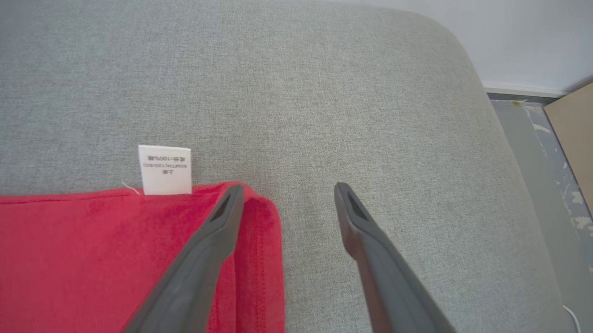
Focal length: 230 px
Between the spot at pixel (x=466, y=80) and the red cloth near (x=93, y=255), the one lying at greater depth is the spot at pixel (x=466, y=80).
Between the spot at pixel (x=134, y=19) and the spot at pixel (x=464, y=59), the one lying at greater depth is the spot at pixel (x=464, y=59).
Between the spot at pixel (x=526, y=225) and the spot at pixel (x=444, y=281), the one lying at greater depth is the spot at pixel (x=526, y=225).
Between the spot at pixel (x=253, y=14) and the spot at pixel (x=264, y=147), the one lying at greater depth is the spot at pixel (x=253, y=14).
Between the spot at pixel (x=134, y=19) and the spot at pixel (x=253, y=14), the distance is 10.5cm.
